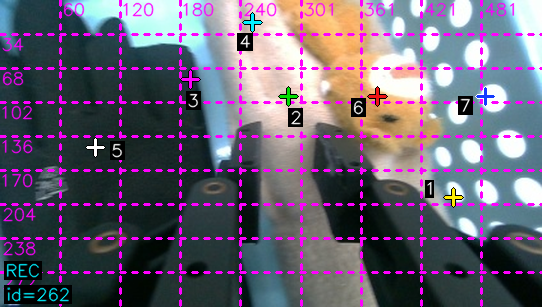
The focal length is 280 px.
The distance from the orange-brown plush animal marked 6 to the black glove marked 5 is 4.5 inches.
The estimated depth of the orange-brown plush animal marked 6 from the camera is 3.7 inches.
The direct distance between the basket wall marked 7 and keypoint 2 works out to 2.6 inches.
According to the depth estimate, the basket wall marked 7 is 3.5 inches from the camera.
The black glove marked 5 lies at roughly 4.6 inches from the camera.
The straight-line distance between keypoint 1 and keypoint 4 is 4.4 inches.
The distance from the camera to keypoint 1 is 4.5 inches.
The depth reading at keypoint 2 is 4.3 inches.
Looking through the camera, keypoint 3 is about 5.3 inches away.
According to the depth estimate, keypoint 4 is 4.6 inches from the camera.
